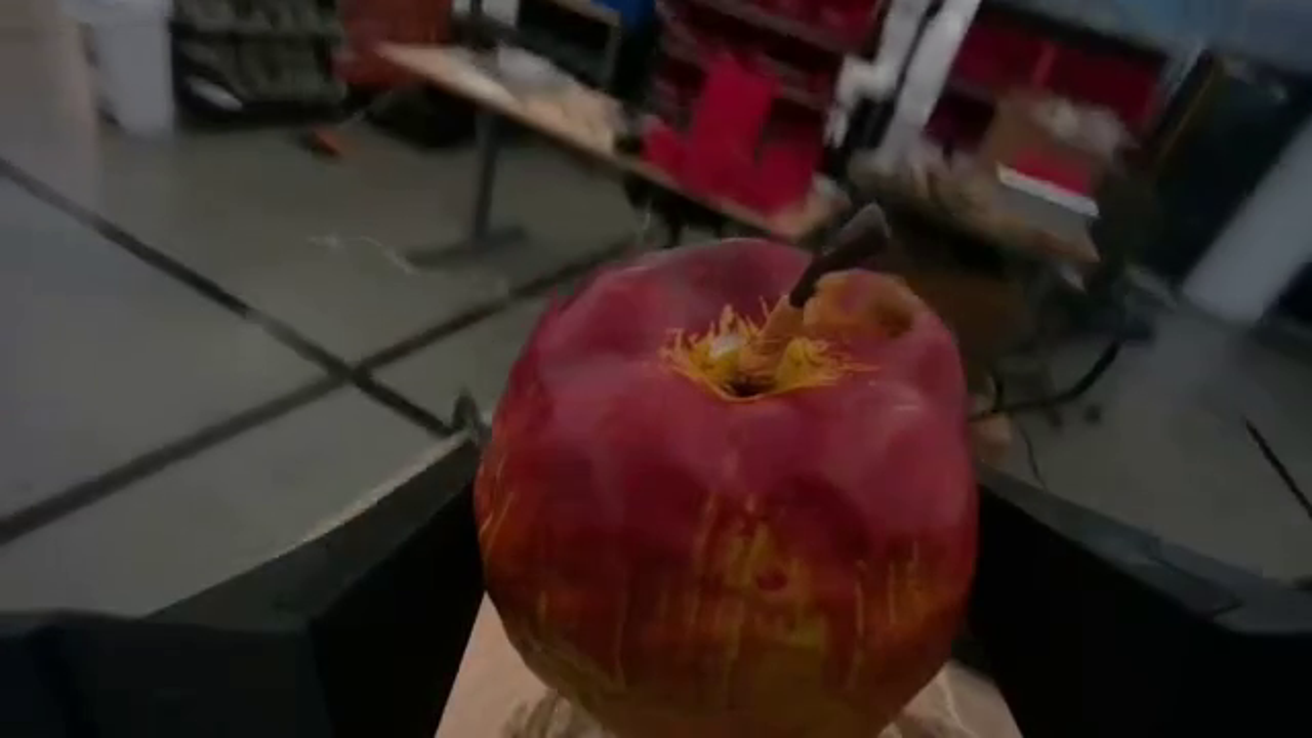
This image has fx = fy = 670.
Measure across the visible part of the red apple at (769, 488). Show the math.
True size ≈ 6.8 cm
Edges: (474, 488), (976, 488)
Size in pixels = 976 - 474 = 502 px
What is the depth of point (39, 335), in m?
1.916
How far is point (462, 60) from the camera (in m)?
2.792
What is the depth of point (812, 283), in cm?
10.0
